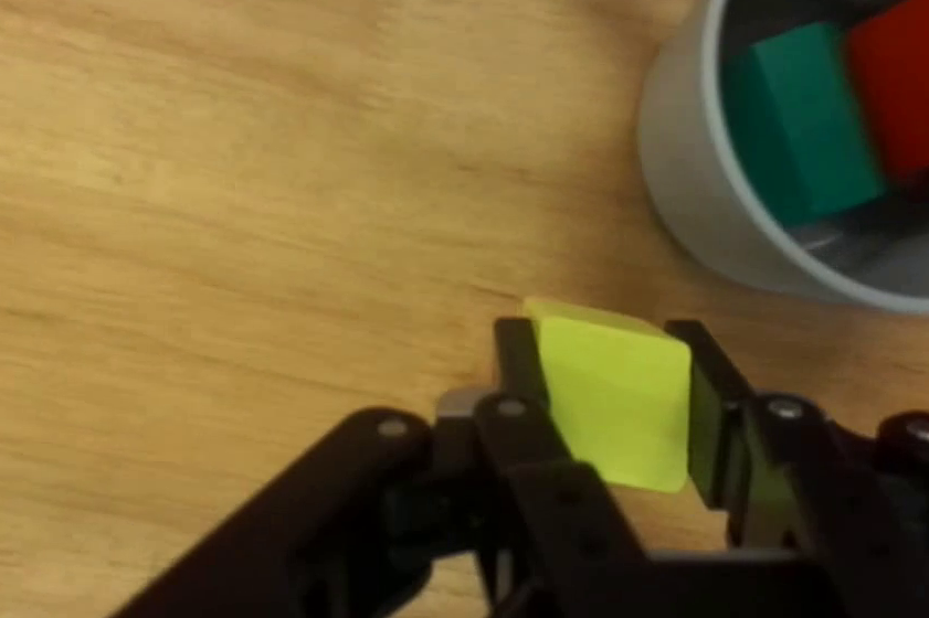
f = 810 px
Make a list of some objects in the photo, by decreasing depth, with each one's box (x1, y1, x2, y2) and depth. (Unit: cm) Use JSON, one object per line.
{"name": "green block", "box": [721, 23, 886, 225], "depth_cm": 17.4}
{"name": "green block", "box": [526, 299, 692, 492], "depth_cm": 15.1}

